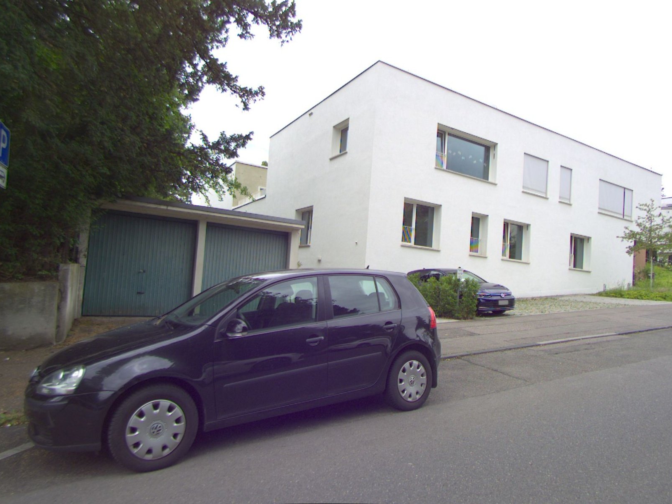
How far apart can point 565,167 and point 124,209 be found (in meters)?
22.3

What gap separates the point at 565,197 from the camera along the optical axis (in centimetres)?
2276

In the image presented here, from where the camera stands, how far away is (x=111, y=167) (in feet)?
28.1

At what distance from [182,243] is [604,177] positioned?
24756 mm

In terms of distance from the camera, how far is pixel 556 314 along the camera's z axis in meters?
12.3

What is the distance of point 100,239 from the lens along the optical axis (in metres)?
9.41

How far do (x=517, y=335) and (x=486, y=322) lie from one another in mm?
1774

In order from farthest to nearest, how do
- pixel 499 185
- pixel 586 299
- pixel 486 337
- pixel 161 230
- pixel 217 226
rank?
pixel 499 185
pixel 586 299
pixel 217 226
pixel 161 230
pixel 486 337

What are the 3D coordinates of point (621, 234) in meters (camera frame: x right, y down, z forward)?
(14.83, -0.90, 21.69)

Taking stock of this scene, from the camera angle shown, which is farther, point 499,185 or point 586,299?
point 499,185

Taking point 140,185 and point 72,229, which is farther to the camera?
point 140,185

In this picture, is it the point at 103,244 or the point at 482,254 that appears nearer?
the point at 103,244

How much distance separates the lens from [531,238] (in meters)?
21.1

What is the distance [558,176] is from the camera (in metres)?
22.5

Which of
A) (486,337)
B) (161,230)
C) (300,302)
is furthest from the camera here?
(161,230)

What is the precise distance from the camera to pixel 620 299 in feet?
58.0

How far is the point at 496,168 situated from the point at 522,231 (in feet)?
12.0

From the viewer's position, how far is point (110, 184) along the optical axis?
27.8 feet

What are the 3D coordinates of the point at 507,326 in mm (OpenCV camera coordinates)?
(4198, 1737, 10140)

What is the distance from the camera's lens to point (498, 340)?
27.5 ft

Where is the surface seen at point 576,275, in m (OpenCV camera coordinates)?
(13.36, 1.25, 23.17)

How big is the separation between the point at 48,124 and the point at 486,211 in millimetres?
17521

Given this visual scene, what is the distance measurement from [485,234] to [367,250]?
675 centimetres
